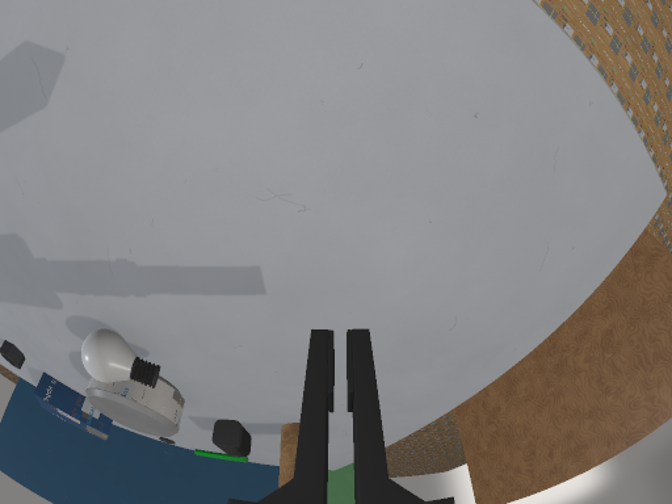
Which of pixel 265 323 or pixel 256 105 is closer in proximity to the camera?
pixel 256 105

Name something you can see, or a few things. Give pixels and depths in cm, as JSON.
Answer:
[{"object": "bulb", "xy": [116, 360], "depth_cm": 13.6}, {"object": "hex key", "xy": [219, 456], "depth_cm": 33.0}, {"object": "can", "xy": [139, 404], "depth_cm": 15.8}, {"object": "box", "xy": [71, 407], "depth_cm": 22.0}, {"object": "nut", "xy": [16, 351], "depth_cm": 18.6}, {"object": "charger", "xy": [231, 437], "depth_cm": 22.5}]

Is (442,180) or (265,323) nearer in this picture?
(442,180)

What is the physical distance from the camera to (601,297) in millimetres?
363

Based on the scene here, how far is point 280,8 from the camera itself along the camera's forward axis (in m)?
0.065

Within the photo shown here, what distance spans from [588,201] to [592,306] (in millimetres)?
435

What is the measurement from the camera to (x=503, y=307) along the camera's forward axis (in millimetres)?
152

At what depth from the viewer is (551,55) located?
7.1 centimetres

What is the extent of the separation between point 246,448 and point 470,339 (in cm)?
23.0

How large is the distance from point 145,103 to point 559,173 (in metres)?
0.165

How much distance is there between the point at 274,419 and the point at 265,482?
1.885 ft

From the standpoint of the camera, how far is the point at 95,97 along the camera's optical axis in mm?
73

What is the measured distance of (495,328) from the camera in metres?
0.164

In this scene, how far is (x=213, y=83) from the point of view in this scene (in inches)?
3.07

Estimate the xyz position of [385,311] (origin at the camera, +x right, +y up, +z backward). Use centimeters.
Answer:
(2.5, -3.0, -14.6)

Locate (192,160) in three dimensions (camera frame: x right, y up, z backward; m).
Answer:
(-0.051, 0.032, -0.094)

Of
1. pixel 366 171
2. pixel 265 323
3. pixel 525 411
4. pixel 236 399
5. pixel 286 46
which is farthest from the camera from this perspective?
pixel 525 411

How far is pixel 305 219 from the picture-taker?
11.1cm
